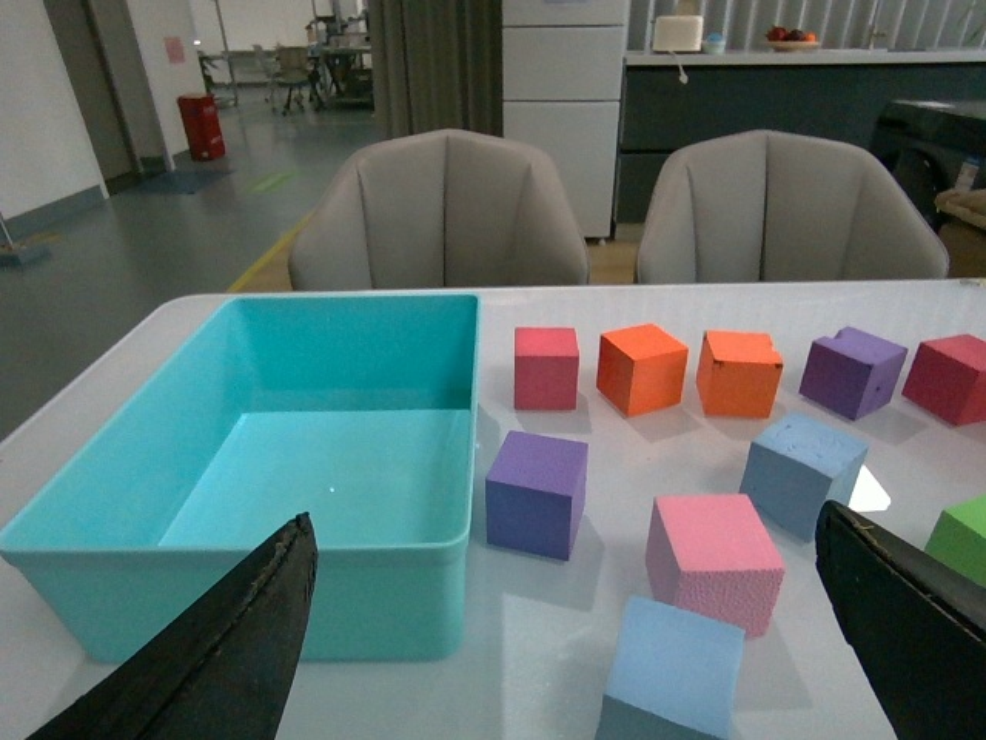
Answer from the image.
Question: From the wrist camera view, how far is the block at (535, 478) from the fingertips?
Answer: 304 mm

